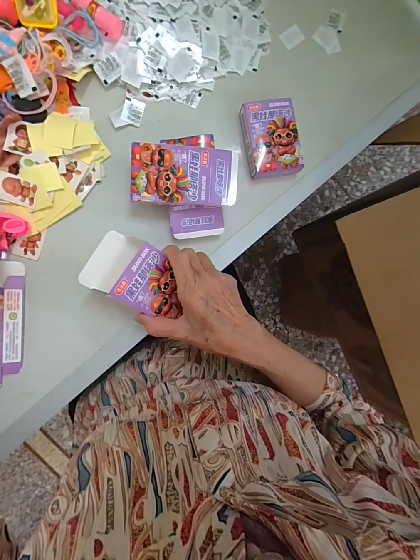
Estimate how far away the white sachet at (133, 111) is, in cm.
35.1
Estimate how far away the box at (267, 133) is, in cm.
36.7
